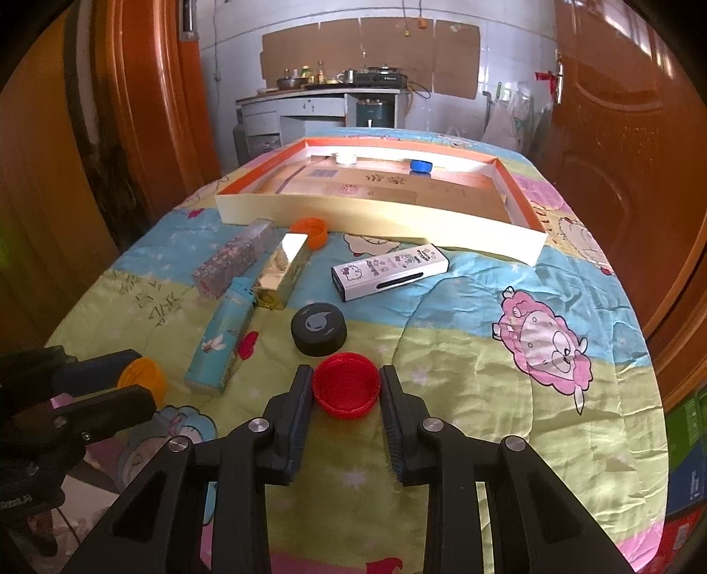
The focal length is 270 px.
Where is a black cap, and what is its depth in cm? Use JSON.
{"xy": [319, 329], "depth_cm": 14.0}
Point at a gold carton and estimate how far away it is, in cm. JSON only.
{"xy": [283, 274], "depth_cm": 16.7}
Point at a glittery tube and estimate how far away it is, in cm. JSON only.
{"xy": [234, 261], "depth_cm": 18.5}
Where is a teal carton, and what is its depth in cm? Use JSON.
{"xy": [225, 340], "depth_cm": 14.0}
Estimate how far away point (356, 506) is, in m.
0.09
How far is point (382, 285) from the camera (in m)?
0.17
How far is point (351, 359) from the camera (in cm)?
12.4
